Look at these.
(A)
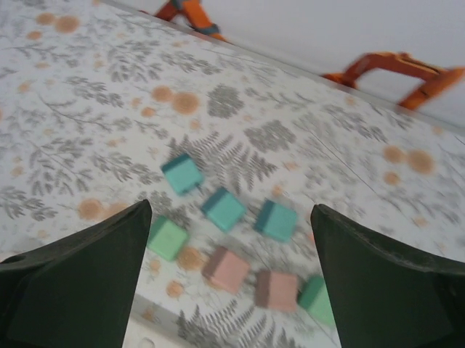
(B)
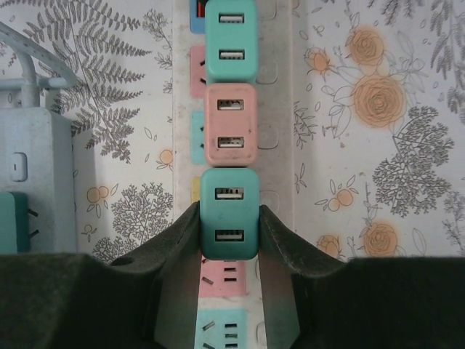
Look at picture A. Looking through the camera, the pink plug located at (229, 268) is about 33.2 centimeters away.
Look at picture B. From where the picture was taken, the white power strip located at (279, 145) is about 18.2 centimeters away.
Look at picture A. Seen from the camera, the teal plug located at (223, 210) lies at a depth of 35.5 centimeters.
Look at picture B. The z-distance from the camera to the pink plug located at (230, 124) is 13.3 centimeters.
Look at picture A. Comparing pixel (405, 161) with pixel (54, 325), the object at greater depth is pixel (405, 161).
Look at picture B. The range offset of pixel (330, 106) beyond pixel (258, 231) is 9.1 centimeters.
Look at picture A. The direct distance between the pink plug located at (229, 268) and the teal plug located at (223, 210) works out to 7.0 centimeters.
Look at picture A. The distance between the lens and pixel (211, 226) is 37.4 centimeters.
